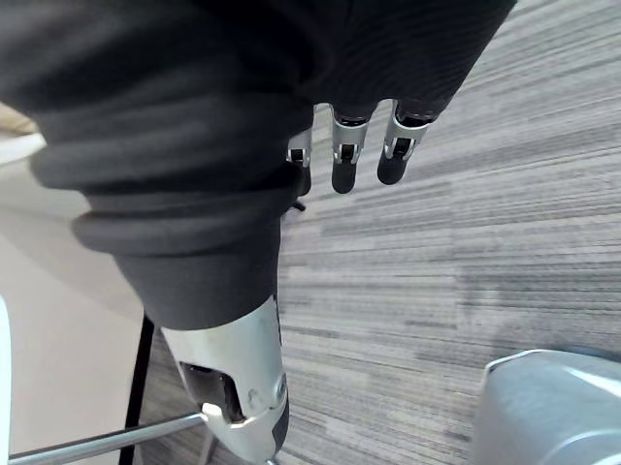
[request] how far away is the surface at (302, 252) from the camera in this shot
Answer in centimetres.
[reply] ~76.6cm.
[request] Which is the closer of the two, the surface at (420, 210) or the surface at (226, 419)?
[reply] The surface at (226, 419).
[request] Could you estimate how far the surface at (606, 218) is from the camera (centimetres)?
[reply] ~43.4cm.
[request] Would the surface at (481, 272) be more than 30cm from the camera in this shot?
[reply] Yes.
[request] How far do you reckon the surface at (481, 272) is from the surface at (226, 419) (centimetres)?
[reply] ~54.8cm.
[request] Can you estimate how far the surface at (606, 218) is from the surface at (302, 252) (centimetres)?
[reply] ~57.1cm.
[request] Could you estimate how far the surface at (542, 279) is from the camera (centimetres)?
[reply] ~46.3cm.
